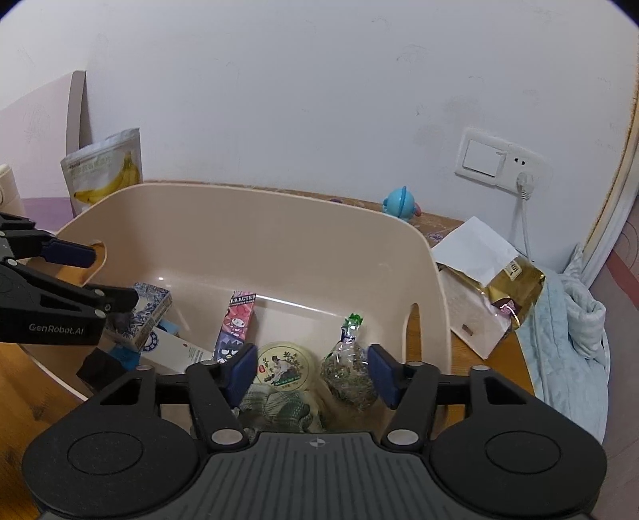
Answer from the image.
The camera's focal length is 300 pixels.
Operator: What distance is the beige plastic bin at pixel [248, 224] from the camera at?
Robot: 26.0 cm
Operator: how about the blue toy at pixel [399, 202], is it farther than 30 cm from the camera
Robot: yes
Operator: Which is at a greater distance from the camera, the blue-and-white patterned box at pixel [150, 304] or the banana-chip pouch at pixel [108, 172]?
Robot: the banana-chip pouch
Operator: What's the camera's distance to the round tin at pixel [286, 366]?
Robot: 22.8 cm
